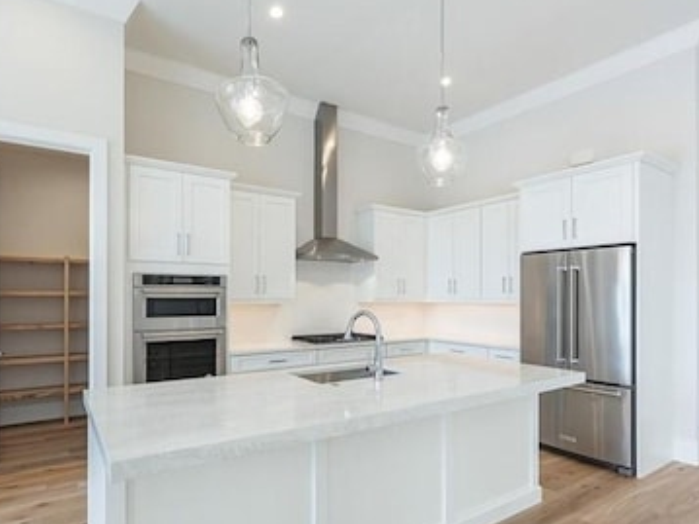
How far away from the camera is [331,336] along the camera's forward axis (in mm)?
5084

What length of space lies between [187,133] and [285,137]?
43.1 inches

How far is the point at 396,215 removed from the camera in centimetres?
543

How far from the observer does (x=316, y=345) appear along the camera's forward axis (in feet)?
14.6

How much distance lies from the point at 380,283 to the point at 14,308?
393cm

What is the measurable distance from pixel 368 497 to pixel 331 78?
387 centimetres

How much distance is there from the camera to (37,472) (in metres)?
3.16

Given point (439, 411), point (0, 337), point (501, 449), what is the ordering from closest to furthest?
point (439, 411)
point (501, 449)
point (0, 337)

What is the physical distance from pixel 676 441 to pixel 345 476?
3.29 meters

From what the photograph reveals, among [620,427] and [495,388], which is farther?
[620,427]

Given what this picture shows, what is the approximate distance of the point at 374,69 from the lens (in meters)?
4.50

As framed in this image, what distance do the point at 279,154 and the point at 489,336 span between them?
312 centimetres

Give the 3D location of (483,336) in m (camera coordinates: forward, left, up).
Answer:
(5.43, -1.53, -0.89)

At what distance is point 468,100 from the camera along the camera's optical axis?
530 centimetres

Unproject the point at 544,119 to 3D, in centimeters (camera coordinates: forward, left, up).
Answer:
(509, -198, 144)

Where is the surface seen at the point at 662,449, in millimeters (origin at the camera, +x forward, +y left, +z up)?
(3776, -2472, -1512)

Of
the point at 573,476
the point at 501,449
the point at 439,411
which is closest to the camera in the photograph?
the point at 439,411

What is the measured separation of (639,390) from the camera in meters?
3.57

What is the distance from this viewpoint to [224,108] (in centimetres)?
224

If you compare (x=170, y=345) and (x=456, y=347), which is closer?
(x=170, y=345)

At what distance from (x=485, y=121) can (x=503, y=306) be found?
85.1 inches

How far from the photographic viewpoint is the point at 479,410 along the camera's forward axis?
259 centimetres

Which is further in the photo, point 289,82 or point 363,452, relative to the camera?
point 289,82
